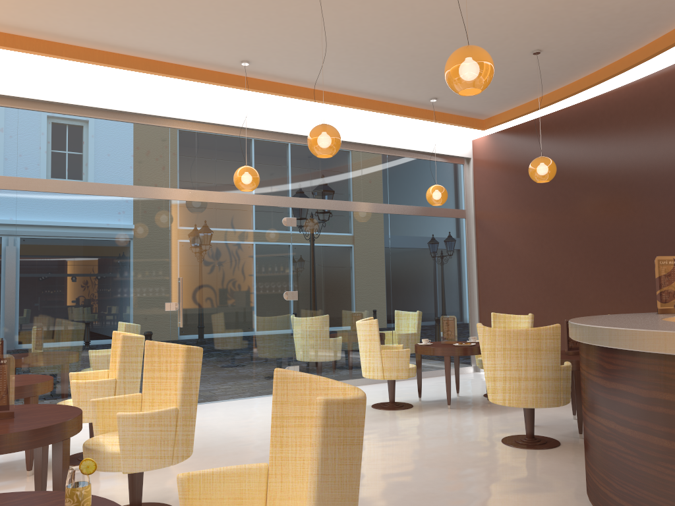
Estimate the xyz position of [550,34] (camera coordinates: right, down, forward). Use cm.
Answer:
(226, -232, 621)

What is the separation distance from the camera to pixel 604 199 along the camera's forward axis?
7.49 m

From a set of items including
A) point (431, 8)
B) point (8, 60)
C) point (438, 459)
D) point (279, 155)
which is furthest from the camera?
point (279, 155)

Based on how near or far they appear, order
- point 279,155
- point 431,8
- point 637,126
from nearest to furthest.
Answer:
point 431,8 → point 637,126 → point 279,155

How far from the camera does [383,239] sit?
8720 mm

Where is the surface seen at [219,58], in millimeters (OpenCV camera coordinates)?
(-1344, -2205, 6640)

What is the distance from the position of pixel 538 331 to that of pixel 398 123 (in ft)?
16.5

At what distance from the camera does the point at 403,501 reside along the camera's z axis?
3.63 meters

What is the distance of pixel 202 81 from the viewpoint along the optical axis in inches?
273

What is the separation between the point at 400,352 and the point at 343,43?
3.42 metres

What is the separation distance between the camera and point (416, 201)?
909cm

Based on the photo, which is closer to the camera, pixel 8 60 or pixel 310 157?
pixel 8 60

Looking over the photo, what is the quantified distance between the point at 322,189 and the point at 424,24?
2.94 m

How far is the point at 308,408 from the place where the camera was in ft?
6.90

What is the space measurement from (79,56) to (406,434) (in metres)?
5.13

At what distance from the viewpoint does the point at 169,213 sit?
7.12 meters

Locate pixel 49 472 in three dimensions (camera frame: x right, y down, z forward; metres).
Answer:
(-2.18, 1.66, 4.42)

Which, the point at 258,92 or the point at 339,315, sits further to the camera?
the point at 339,315

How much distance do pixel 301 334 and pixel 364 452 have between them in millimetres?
3234

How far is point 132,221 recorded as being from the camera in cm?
689

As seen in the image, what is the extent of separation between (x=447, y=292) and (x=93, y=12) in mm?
6230

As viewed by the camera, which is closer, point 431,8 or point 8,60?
point 431,8

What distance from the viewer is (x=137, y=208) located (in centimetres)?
692
